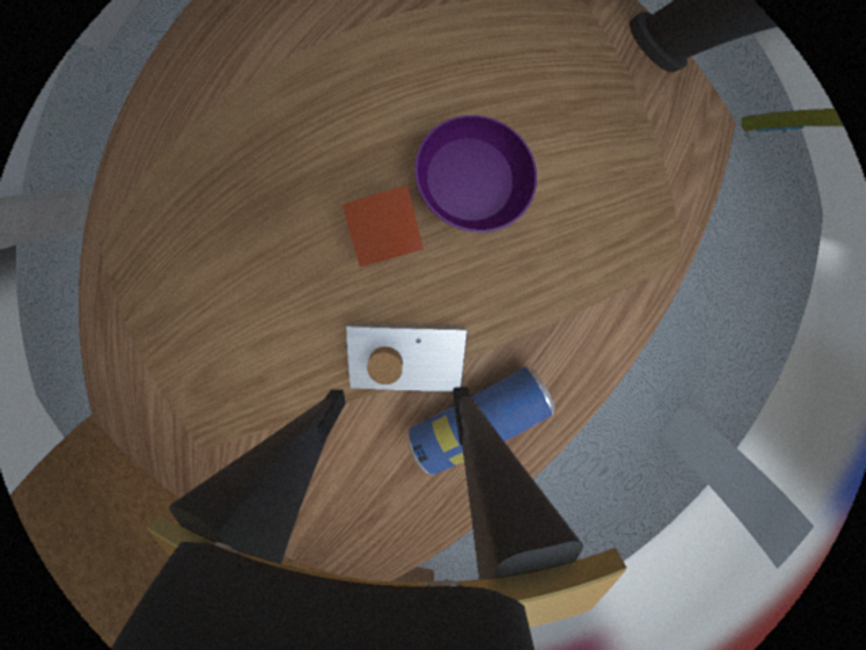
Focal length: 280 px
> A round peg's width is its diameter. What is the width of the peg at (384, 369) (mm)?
29
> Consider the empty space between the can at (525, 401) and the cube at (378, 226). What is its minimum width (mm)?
135
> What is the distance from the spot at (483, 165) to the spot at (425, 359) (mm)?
168
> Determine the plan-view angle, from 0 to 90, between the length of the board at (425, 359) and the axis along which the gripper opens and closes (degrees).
5
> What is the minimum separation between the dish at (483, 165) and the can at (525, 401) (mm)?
123
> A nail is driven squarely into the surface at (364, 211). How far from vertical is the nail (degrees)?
0
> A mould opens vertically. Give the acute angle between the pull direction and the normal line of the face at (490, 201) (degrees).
0
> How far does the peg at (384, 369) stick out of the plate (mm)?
13
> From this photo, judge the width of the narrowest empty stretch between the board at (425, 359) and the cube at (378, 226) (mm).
52
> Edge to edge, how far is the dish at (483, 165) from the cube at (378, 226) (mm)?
7
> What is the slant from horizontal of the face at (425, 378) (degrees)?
0
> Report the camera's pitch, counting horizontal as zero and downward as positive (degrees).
71
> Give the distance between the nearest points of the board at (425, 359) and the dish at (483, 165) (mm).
80
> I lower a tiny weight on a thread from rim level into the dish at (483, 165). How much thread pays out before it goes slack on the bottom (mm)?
28
